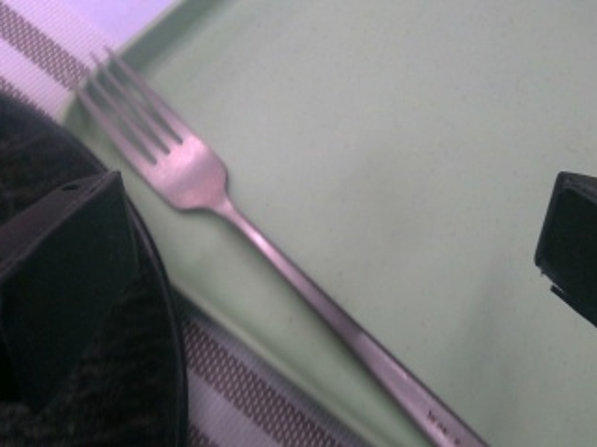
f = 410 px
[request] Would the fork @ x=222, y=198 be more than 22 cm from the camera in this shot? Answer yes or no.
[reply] no
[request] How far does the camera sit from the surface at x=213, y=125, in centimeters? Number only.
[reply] 15
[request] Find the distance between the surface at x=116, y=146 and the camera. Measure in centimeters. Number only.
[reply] 15
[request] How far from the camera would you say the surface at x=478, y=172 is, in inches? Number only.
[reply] 6
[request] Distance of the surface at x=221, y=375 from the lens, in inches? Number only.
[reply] 5
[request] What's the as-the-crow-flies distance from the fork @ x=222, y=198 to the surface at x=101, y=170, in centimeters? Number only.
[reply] 4
